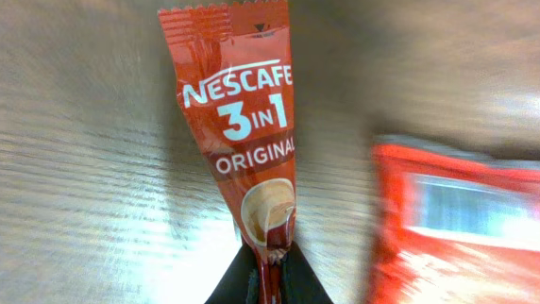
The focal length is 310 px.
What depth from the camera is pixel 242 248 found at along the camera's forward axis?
3.33 inches

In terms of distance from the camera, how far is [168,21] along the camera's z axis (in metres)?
0.084

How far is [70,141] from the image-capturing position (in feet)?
0.359

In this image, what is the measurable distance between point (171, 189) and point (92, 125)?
0.120 feet

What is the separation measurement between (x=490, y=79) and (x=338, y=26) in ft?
0.216

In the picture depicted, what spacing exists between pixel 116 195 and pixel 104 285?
0.038 metres

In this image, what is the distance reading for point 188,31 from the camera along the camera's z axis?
8.3cm

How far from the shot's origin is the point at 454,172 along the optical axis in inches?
4.37

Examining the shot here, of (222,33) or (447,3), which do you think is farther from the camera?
(447,3)

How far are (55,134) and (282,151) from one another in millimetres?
84

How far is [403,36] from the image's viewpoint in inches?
4.52

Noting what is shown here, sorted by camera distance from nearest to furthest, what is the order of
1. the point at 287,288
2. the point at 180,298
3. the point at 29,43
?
the point at 287,288
the point at 29,43
the point at 180,298

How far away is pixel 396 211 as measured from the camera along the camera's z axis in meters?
0.111

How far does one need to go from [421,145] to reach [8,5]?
0.153 metres

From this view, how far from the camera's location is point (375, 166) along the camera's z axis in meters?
0.124

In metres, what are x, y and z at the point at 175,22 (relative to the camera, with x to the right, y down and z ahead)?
(-0.026, -0.036, 0.083)

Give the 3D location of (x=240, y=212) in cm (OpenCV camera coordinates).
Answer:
(-0.8, 1.6, 8.2)

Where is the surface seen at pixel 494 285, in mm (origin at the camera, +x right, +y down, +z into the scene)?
(75, 45, 103)

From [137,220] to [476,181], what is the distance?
12.6 cm

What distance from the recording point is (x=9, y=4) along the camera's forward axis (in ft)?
0.324

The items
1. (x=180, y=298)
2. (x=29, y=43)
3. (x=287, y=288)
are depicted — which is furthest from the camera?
(x=180, y=298)

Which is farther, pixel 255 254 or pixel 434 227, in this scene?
pixel 434 227

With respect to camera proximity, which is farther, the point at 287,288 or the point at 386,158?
the point at 386,158
